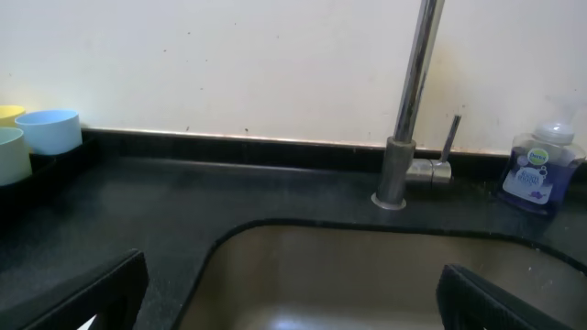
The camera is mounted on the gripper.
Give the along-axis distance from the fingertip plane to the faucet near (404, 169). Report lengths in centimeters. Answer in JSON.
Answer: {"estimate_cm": 28.0}
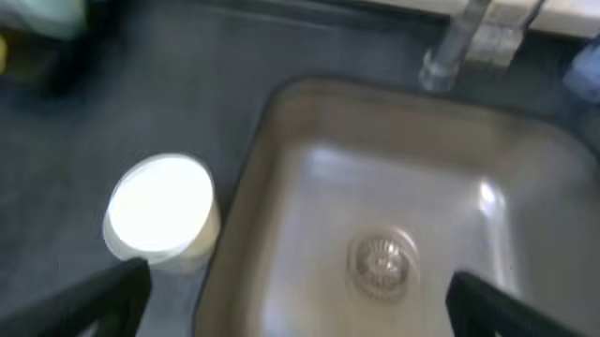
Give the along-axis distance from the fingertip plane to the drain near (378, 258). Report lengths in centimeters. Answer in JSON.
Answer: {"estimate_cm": 30.0}
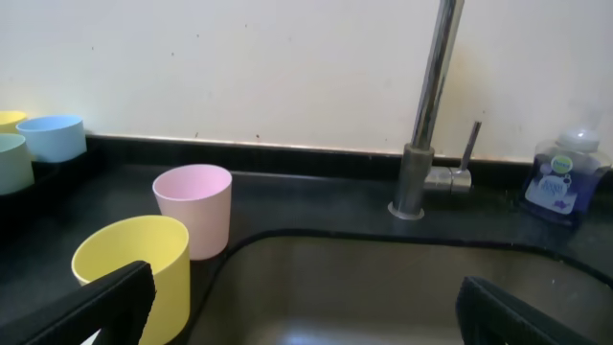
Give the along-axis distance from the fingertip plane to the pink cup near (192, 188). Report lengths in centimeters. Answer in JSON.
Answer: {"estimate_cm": 22.0}
